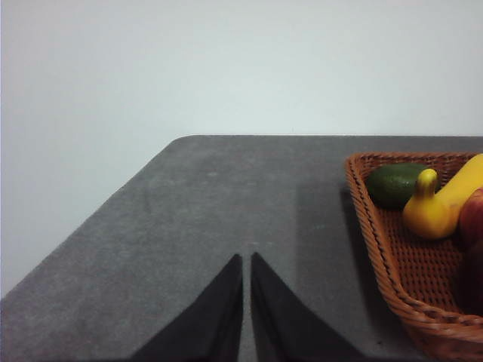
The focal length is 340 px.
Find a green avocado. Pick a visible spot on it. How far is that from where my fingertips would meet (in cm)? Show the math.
Where the fingertips would meet: pixel (250, 263), depth ≈ 12.3 cm
Green avocado: pixel (389, 184), depth ≈ 40.2 cm
Ahead = object depth − fingertip depth = 40.2 − 12.3 = 27.9 cm
Right of the fingertips ≈ 16.6 cm
Down from the fingertips ≈ -2.6 cm
Straight-line distance = √(ahead² + right² + down²) = √(27.9² + 16.6² + (-2.6)²) = 32.6 cm
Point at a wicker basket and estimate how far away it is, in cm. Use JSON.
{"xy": [416, 269], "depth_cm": 32.4}
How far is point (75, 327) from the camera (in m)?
0.291
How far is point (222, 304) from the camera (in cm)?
8.7
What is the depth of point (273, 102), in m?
0.722
